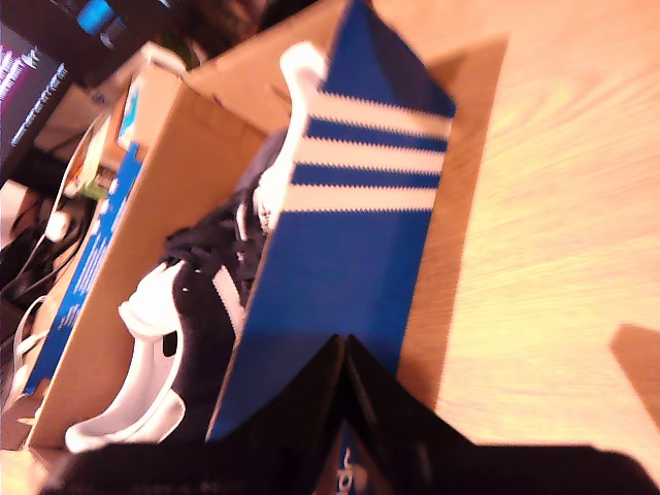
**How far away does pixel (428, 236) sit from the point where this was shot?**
0.29 m

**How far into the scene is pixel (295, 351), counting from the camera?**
0.21 m

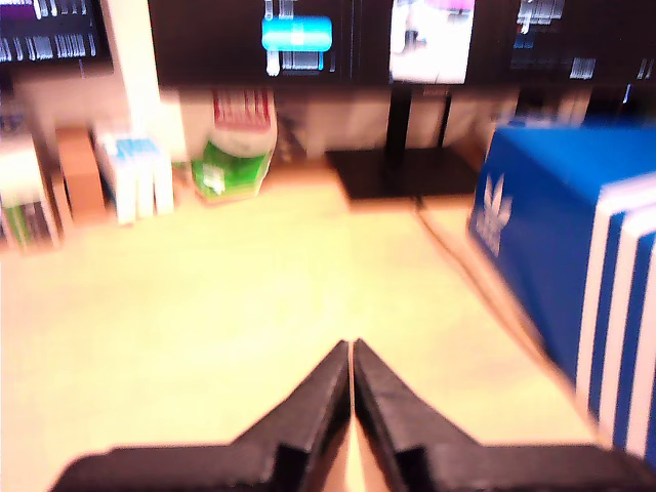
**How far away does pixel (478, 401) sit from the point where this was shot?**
0.29 m

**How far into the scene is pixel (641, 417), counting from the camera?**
0.24 m

